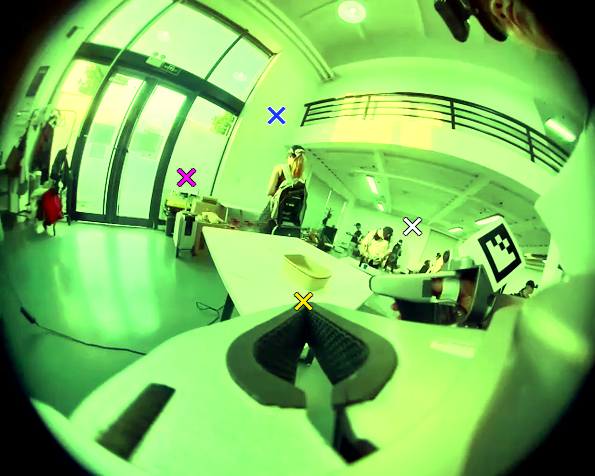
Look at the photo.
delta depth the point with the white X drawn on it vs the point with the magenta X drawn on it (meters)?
2.70
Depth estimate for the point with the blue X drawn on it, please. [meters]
2.42
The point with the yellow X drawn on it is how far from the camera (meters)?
0.34
